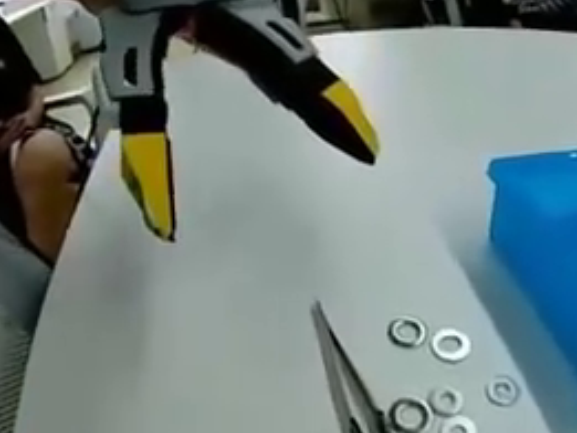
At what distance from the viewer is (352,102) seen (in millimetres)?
252

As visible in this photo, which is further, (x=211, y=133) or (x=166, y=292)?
(x=211, y=133)

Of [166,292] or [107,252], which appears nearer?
[166,292]

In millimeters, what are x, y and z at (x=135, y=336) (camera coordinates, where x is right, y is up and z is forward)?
(-85, -64, 241)

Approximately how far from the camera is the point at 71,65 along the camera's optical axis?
4013 mm

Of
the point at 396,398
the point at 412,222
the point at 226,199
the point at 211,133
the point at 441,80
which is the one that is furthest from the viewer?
the point at 441,80

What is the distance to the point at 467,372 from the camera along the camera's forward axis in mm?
197

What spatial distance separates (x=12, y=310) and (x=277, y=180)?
21.6 cm

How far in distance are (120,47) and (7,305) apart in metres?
0.187

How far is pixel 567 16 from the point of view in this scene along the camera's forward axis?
1.727m

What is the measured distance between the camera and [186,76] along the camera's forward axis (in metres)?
0.603

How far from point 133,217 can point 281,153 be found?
13.1 centimetres

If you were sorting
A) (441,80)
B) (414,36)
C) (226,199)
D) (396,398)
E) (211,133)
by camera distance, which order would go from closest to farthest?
(396,398)
(226,199)
(211,133)
(441,80)
(414,36)

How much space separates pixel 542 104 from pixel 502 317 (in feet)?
1.047

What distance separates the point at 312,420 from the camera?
0.189 meters

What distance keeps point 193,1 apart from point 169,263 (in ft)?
0.519

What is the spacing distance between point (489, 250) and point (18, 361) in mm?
307

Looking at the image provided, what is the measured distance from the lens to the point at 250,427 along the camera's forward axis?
19.0 centimetres

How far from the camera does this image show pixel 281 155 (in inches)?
15.11

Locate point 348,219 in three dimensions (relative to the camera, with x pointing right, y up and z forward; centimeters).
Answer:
(3.9, -0.2, 30.3)

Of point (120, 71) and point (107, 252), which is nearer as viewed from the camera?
point (120, 71)

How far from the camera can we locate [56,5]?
141.94 inches

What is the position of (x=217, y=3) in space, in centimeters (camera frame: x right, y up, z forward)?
(-4.3, 12.1, 24.4)
